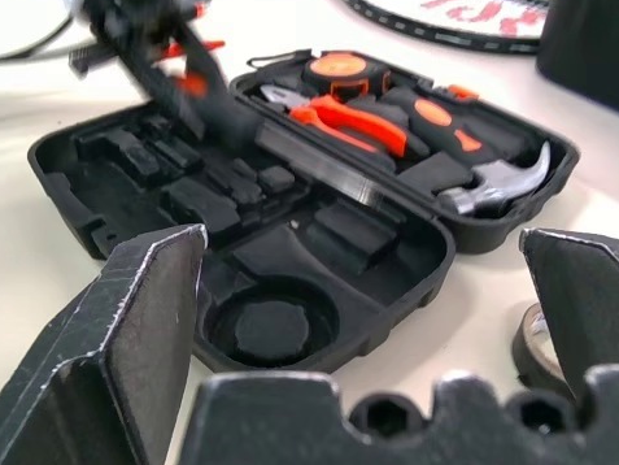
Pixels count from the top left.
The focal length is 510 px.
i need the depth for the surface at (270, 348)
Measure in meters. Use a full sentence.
From where the picture was taken, the surface at (270, 348) is about 0.22 m away.

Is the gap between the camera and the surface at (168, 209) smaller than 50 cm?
Yes.

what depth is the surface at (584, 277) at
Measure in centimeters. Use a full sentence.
Seen from the camera, the surface at (584, 277) lies at a depth of 8 cm.

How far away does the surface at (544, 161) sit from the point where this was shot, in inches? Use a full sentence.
The camera is separated from the surface at (544, 161) by 13 in.

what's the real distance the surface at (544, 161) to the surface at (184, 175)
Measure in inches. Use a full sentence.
Going straight from the surface at (544, 161) to the surface at (184, 175) covers 9 in.

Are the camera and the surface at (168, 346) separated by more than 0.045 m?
Yes.

